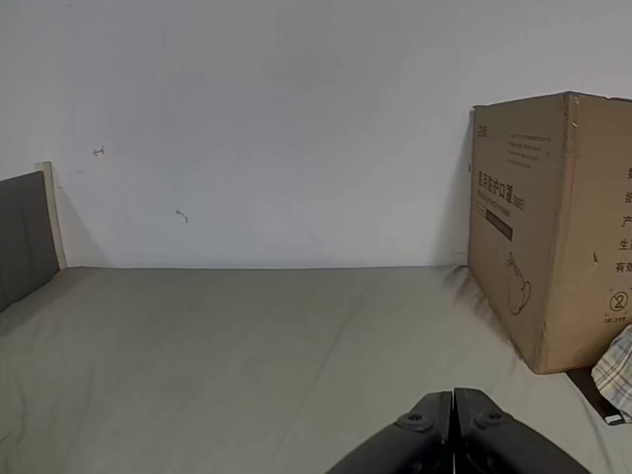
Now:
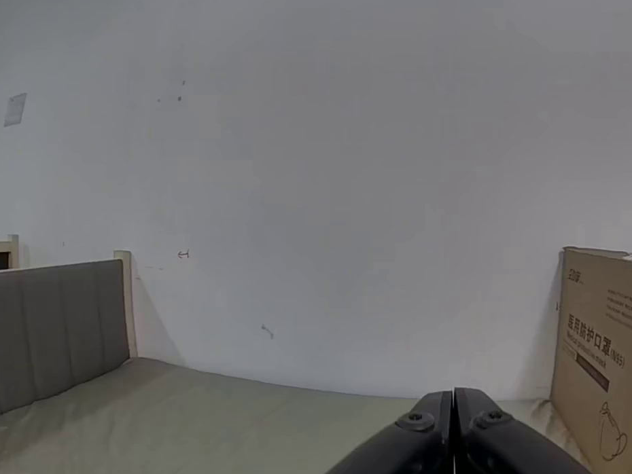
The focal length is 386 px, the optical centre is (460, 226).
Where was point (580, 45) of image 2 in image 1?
out of view
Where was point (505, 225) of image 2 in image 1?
[412, 84]
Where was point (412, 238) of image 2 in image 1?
[316, 102]
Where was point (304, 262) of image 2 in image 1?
[212, 138]
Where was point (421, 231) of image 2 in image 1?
[325, 94]
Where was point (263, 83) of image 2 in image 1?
out of view
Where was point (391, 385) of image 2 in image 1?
[305, 257]
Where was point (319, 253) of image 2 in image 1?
[225, 127]
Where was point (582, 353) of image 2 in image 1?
[490, 207]
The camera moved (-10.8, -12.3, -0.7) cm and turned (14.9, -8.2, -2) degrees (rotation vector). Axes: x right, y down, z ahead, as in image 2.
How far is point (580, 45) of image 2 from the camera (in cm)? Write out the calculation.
Match in image 1: out of view, so can't triangulate
Estimated depth ≈ 117.4 cm
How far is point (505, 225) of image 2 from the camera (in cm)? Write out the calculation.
Match in image 1: (412, 84)
Lens distortion: too large to triangulate
Estimated depth ≈ 116.6 cm
